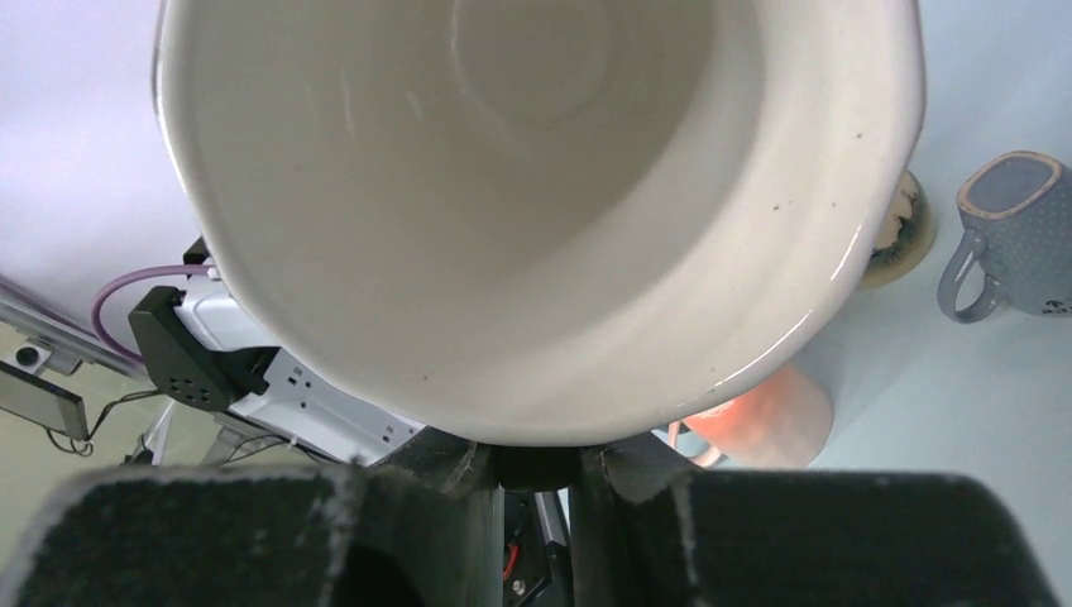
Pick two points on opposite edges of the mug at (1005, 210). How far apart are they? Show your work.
True size ≈ 8.5 cm
Opposite edges: (1005, 154), (1005, 299)
Size in pixels = 299 − 154 = 145 px
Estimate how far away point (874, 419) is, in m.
0.37
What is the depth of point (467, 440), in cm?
8.9
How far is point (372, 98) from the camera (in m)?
0.10
